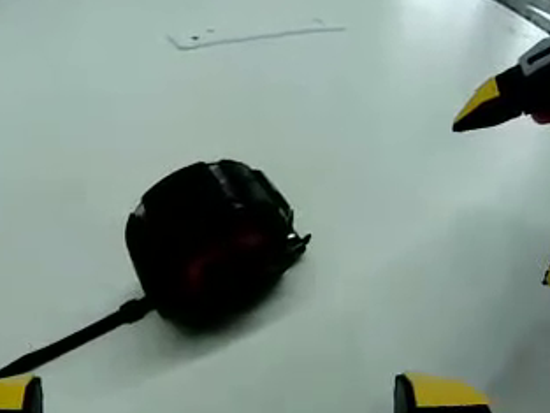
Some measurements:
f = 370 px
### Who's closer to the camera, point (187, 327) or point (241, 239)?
point (241, 239)

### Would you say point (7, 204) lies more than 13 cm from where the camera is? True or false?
true

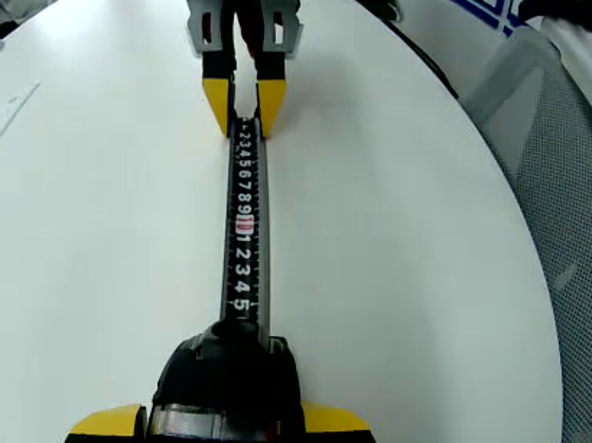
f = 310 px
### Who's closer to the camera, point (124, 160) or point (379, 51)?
point (124, 160)

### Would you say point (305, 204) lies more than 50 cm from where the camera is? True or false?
false

